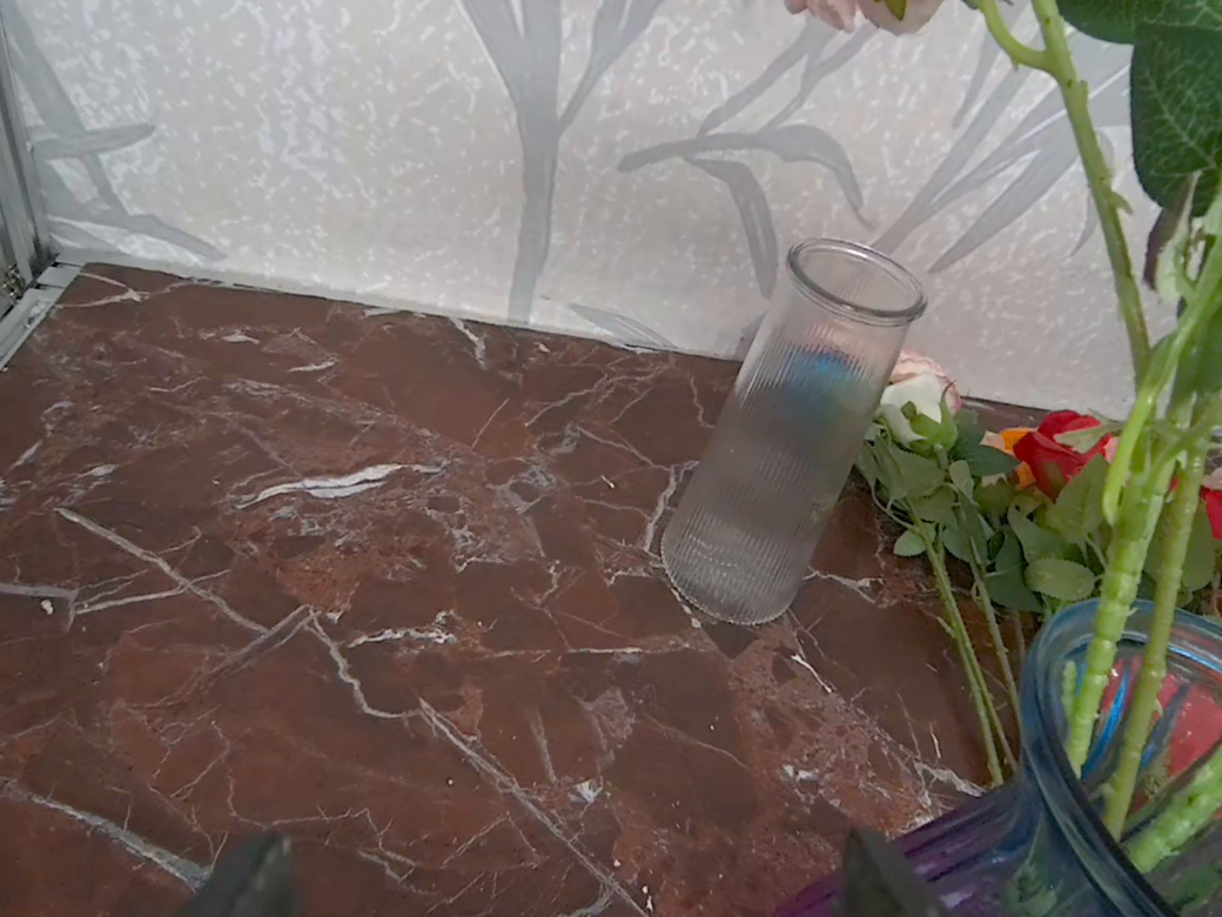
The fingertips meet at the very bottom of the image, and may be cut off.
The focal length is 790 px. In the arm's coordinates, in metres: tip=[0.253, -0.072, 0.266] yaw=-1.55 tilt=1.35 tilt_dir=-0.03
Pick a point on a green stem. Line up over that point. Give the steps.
Green stem: at (1181, 520)
Where the gripper would land: below the image
Error right in the image ≈ 0.164 m
Error up in the image ≈ 0.097 m
Image right, in the arm's axes = (cos(yaw), sin(yaw)) = (cos(-1.55), sin(-1.55)) = (0.021, -1.000)
Image up, in the arm's axes = (-sin(yaw), cos(yaw)) = (1.000, 0.021)
Move = error right · image right + error up · image up = 0.164 · (0.021, -1.000) + 0.097 · (1.000, 0.021) = (0.100, -0.162) m
Target = tip + move = (0.253, -0.072) + (0.100, -0.162) = (0.353, -0.234) m
Distance to move = √(0.100² + (-0.162)²) = 0.190 m
Lined up before the move (within 0.02 m)? 0.190 ≥ 0.02, so no
